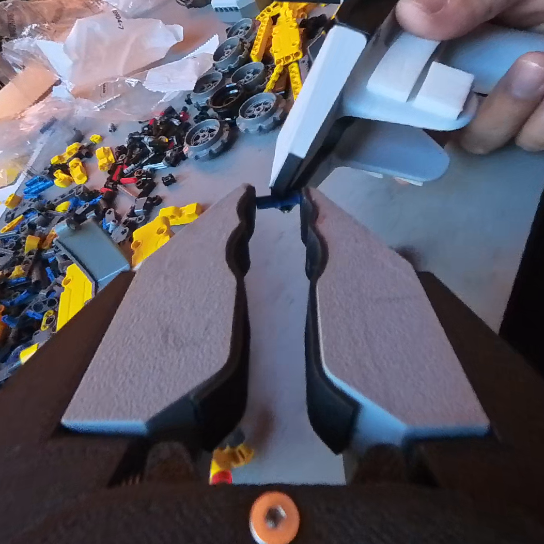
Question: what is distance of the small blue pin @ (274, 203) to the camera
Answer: 146 mm

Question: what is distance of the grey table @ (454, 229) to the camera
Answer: 197 mm

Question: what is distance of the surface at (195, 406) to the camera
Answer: 70 mm

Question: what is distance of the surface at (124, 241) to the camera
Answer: 282 mm

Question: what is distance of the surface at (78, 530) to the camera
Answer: 53 mm

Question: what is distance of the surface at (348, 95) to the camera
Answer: 143 mm

